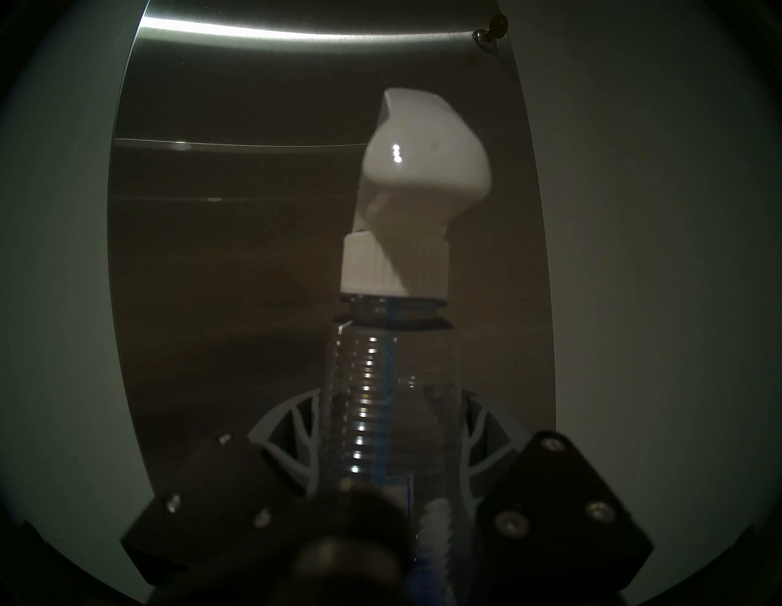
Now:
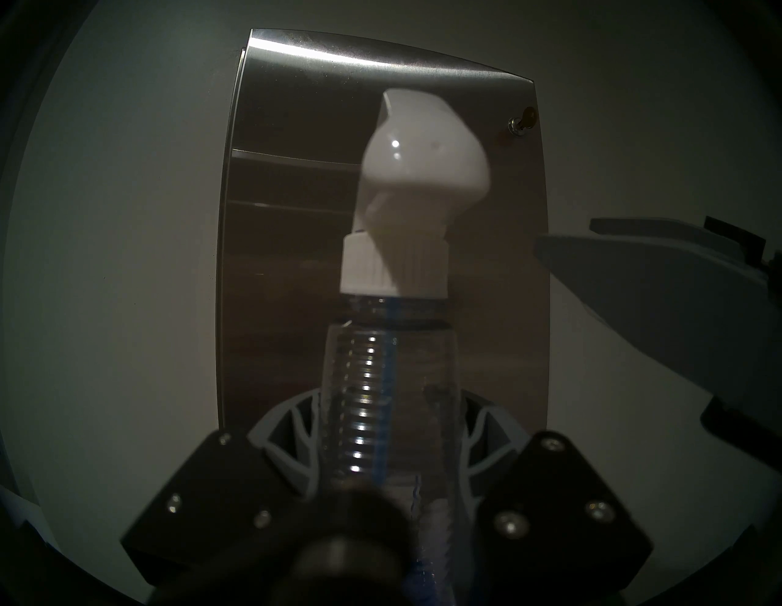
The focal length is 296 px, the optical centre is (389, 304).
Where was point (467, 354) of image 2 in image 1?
[455, 317]
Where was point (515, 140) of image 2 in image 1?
[483, 54]
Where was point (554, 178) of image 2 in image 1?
[529, 109]
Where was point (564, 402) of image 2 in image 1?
[565, 364]
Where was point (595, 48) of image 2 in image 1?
out of view
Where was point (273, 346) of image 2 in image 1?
[186, 335]
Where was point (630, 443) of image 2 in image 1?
[635, 401]
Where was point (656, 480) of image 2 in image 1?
[664, 437]
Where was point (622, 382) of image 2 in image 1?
[622, 335]
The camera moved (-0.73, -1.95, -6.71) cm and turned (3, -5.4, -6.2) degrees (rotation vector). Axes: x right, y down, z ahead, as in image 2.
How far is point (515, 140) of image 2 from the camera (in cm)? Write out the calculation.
In image 1: (483, 54)
Lens distortion: too large to triangulate
Depth ≈ 28.6 cm
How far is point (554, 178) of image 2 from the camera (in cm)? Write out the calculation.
In image 1: (529, 109)
Lens distortion: too large to triangulate
Depth ≈ 36.7 cm
